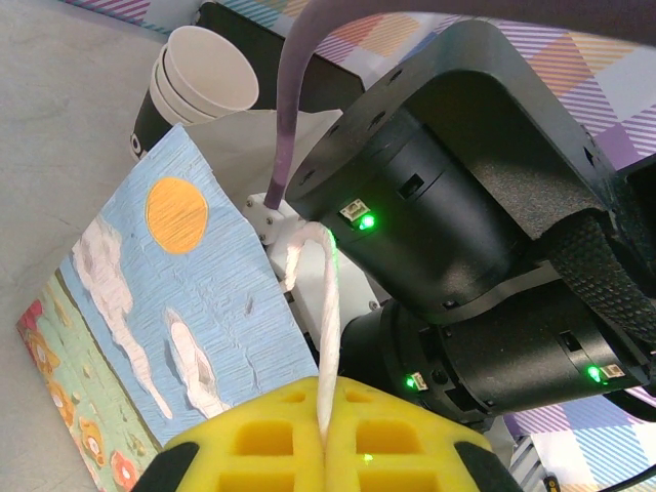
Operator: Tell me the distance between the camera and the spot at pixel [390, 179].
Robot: About 3.7 inches.
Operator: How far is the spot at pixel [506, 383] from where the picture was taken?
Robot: About 5.2 inches.
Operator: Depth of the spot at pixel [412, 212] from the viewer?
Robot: About 3.8 inches.
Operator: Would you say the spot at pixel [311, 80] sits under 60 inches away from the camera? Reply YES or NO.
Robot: YES.
